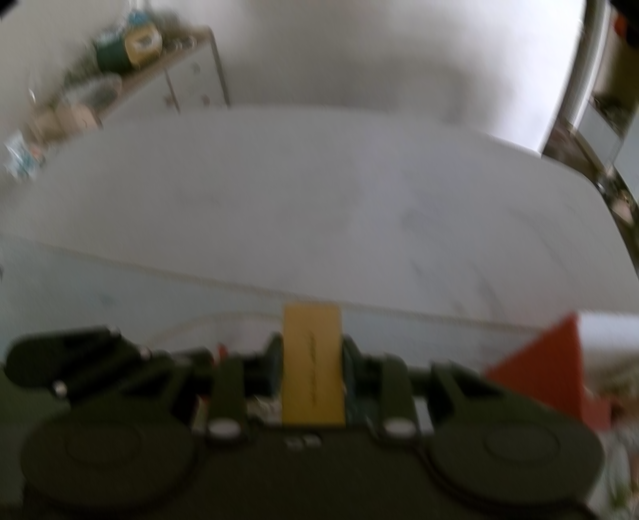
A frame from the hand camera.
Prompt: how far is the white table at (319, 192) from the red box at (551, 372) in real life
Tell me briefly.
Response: Looks like 0.263 metres.

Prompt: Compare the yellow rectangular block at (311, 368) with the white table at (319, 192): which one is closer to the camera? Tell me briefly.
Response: The yellow rectangular block is the nearer one.

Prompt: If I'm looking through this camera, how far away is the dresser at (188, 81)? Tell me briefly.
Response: Somewhere near 0.745 metres.

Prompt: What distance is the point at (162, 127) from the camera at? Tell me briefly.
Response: The point at (162, 127) sits about 0.420 metres away.

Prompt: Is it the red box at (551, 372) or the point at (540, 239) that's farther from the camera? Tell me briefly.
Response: The point at (540, 239) is farther.

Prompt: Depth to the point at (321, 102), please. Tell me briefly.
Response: 1.005 metres from the camera.

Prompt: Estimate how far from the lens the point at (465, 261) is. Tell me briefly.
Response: The point at (465, 261) sits about 0.251 metres away.

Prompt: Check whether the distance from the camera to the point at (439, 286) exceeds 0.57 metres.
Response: No.

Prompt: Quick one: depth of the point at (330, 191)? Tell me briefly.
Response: Approximately 0.304 metres.

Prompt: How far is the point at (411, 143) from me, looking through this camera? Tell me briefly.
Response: I'd estimate 0.345 metres.

